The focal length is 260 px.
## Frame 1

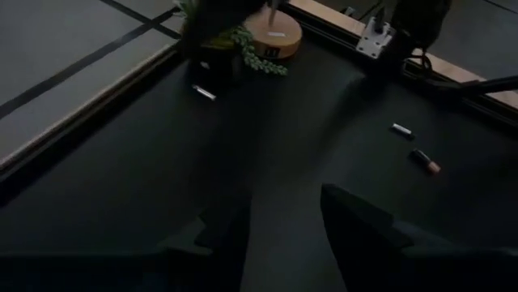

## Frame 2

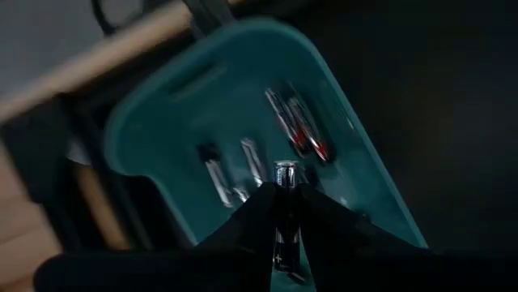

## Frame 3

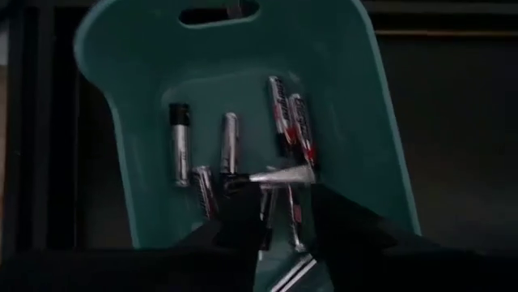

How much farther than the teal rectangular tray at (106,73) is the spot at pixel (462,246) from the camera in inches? The gap is 2.0 in.
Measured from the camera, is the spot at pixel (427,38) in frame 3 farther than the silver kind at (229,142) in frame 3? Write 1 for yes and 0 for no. 1
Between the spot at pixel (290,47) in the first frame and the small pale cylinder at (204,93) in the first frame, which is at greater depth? The spot at pixel (290,47) in the first frame lies farther out.
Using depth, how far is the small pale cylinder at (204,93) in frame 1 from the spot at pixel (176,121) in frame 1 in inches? Estimated: 3.0 in.
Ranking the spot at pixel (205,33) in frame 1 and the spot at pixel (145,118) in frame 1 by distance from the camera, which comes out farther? That's the spot at pixel (145,118) in frame 1.
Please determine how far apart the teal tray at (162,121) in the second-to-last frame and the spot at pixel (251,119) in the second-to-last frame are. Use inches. Looks like 2.0 in.
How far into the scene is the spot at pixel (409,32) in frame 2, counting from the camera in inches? Estimated at 5.5 in.
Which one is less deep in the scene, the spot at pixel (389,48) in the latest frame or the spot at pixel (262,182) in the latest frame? That would be the spot at pixel (262,182) in the latest frame.
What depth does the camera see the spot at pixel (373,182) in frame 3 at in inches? It's 4.3 in away.
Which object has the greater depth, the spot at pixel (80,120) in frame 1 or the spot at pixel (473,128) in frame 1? The spot at pixel (473,128) in frame 1, by depth.
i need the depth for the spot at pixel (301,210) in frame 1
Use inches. 14.1 in.
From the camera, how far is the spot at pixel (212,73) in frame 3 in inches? Close to 5.7 in.
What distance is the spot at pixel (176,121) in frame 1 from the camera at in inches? It's roughly 15.8 in from the lens.
